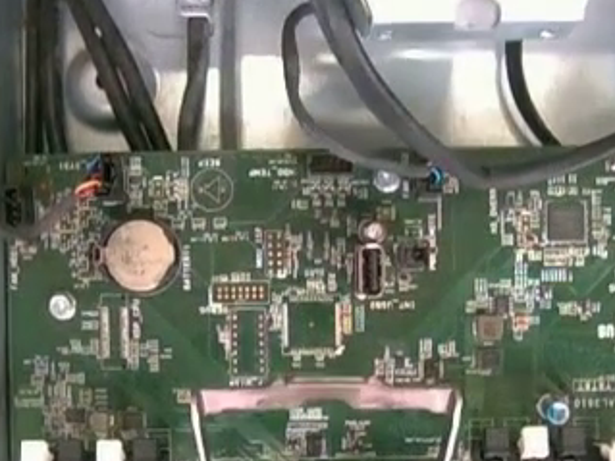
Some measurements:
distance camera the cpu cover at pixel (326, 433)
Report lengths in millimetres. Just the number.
218
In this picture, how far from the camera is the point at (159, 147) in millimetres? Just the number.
233
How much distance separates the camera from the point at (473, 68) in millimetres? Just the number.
238
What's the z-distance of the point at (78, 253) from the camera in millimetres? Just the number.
221
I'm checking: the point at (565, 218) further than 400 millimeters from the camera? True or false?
false
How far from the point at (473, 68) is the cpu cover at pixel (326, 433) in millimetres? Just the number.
118
